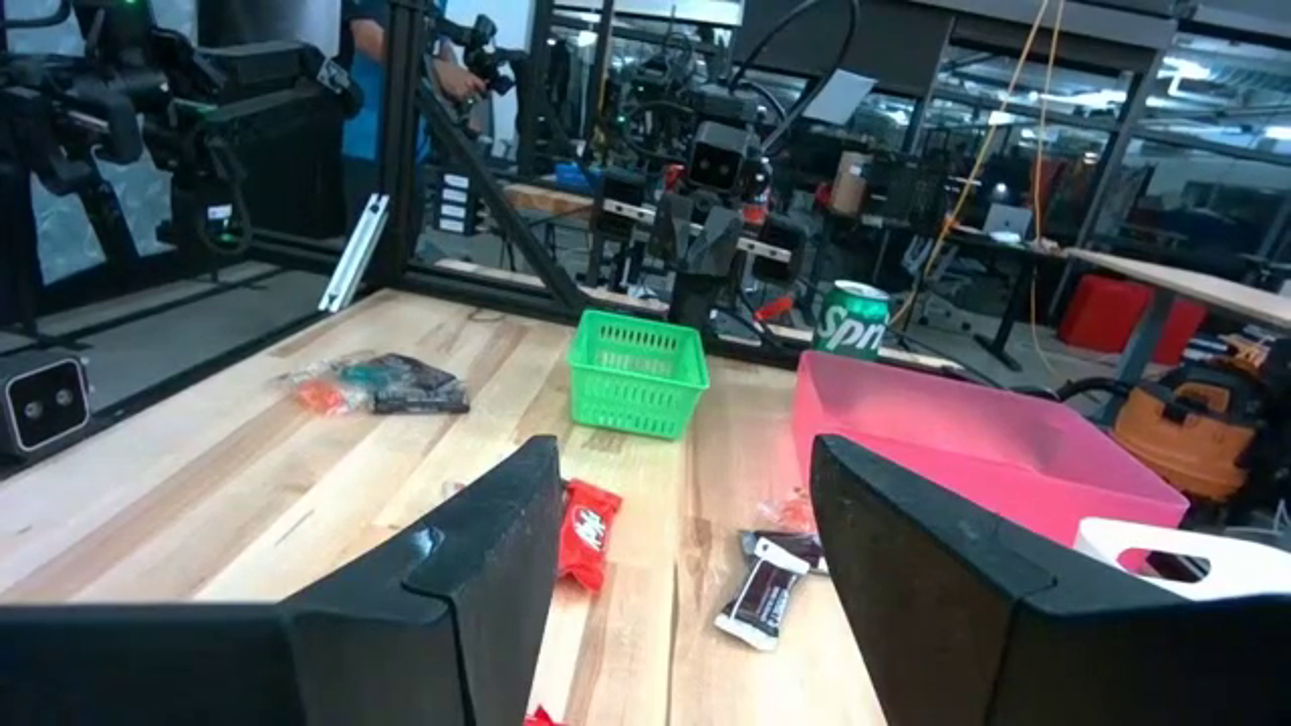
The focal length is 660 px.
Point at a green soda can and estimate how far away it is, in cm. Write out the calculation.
Location: (850, 331)
Edge pixels: (845, 353), (862, 284)
Span in pixels = √((862 − 845)² + (353 − 284)²) = 71 px
Real span ≈ 6.8 cm
Distance = focal length × real span / span in pixels = 660 × 6.8 / 71 = 63.2 cm
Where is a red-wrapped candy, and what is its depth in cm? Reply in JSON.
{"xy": [594, 505], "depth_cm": 40.9}
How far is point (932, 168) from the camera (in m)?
3.651
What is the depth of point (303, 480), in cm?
39.2
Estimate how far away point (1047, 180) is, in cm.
403.0
